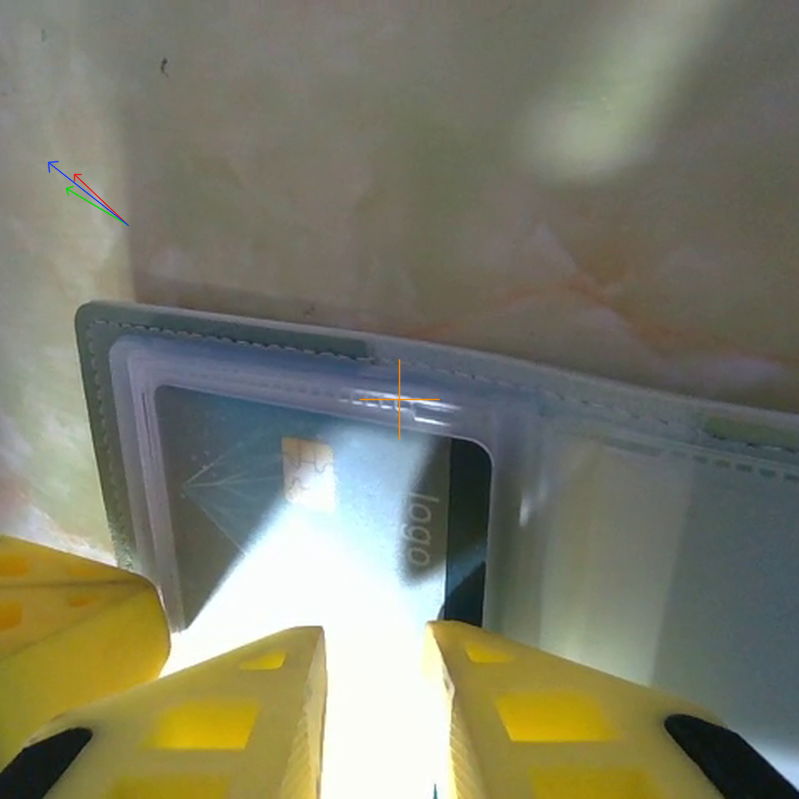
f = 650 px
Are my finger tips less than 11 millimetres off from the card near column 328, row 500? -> no
